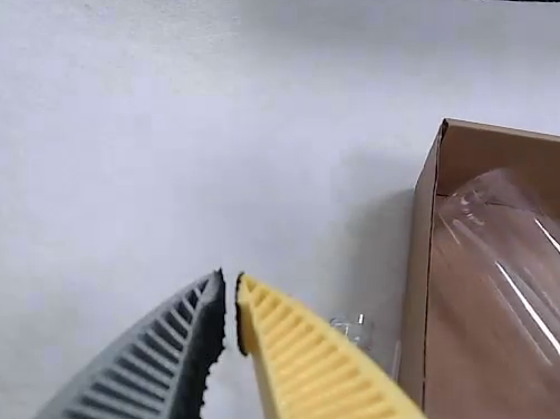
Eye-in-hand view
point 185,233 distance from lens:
256 mm
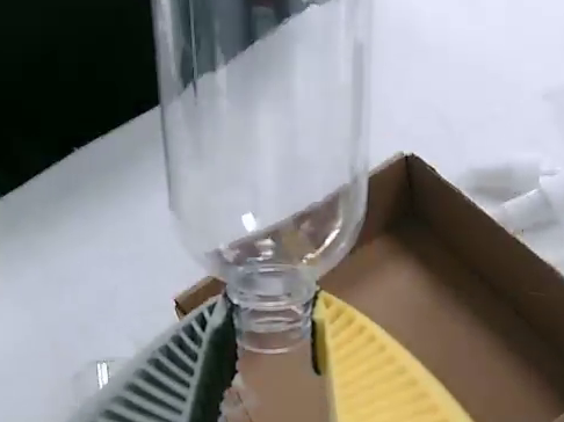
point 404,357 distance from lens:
103 mm
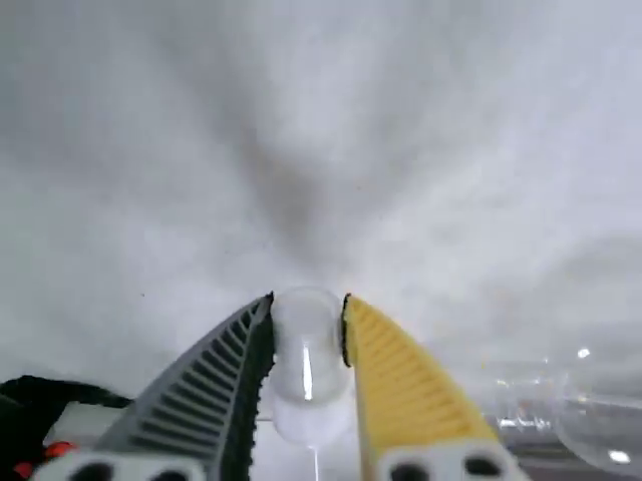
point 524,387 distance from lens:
164 mm
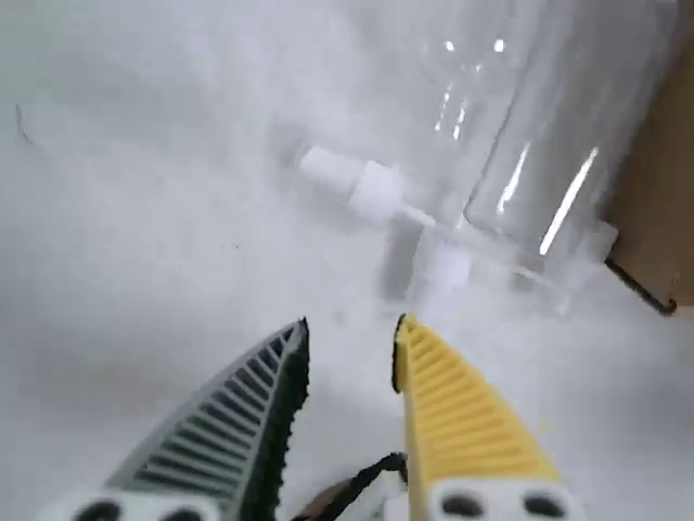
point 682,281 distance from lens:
158 mm
